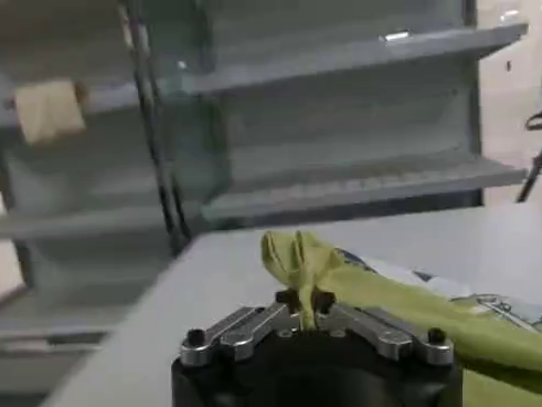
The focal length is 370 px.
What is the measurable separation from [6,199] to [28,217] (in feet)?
1.047

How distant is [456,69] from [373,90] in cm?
28.6

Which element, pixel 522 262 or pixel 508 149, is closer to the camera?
pixel 522 262

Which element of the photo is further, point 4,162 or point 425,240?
point 4,162

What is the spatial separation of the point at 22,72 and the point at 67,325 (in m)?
0.990

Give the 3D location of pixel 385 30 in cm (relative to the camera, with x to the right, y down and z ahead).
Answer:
(40.3, -60.5, 126.3)

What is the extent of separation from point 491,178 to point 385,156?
0.424m

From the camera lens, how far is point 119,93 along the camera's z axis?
106.8 cm

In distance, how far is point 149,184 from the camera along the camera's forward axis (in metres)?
1.480

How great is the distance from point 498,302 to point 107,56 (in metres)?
1.495

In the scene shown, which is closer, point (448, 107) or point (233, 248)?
point (233, 248)

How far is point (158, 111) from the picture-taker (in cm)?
92.8

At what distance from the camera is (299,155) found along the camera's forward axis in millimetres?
1372

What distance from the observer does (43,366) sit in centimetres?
116.0

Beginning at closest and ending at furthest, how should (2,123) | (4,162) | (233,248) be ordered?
(233,248) → (2,123) → (4,162)

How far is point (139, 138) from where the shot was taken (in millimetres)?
1447

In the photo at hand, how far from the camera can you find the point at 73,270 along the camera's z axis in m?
1.615

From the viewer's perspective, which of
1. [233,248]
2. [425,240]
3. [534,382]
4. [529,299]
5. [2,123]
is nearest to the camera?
[534,382]

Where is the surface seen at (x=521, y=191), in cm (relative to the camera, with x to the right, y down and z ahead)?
(90.9, -4.2, 128.2)

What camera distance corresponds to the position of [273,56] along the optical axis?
132.9 centimetres

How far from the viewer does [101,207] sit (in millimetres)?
1314

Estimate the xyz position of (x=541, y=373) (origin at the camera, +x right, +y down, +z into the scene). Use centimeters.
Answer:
(16.5, 10.4, 21.4)

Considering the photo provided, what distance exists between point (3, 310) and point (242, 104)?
1.274 meters
